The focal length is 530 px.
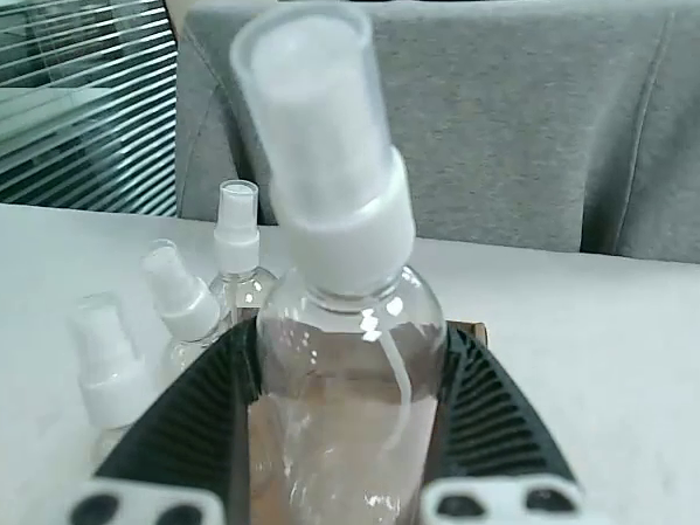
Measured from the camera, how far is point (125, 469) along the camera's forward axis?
8.1 centimetres

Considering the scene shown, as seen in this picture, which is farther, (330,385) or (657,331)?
(657,331)

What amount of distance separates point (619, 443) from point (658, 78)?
247 millimetres

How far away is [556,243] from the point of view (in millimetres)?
456

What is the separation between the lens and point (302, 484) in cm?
13.1

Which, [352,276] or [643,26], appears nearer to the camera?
[352,276]

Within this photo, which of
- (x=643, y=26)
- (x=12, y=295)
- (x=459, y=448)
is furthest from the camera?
(x=12, y=295)

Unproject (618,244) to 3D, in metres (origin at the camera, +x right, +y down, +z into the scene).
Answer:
(0.231, -0.015, 0.452)

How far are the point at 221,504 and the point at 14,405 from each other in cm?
35.5

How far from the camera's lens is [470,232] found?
0.471 m

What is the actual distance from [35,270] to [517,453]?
51.8 cm

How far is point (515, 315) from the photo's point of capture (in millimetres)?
382

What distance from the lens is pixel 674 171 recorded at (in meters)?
0.409

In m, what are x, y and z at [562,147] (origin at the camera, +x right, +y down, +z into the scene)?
(0.168, -0.090, 0.414)

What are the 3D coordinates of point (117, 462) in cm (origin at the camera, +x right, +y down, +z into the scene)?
(-3.6, 3.1, 8.2)

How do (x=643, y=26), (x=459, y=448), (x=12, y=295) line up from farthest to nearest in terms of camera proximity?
(x=12, y=295) > (x=643, y=26) > (x=459, y=448)

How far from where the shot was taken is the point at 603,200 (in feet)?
1.454

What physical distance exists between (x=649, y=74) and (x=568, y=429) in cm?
24.7

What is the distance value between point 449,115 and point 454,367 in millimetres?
334

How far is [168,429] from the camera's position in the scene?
0.300 feet

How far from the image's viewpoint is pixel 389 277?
10.5 centimetres

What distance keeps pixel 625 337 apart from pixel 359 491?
0.953ft

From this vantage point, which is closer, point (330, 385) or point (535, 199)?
point (330, 385)
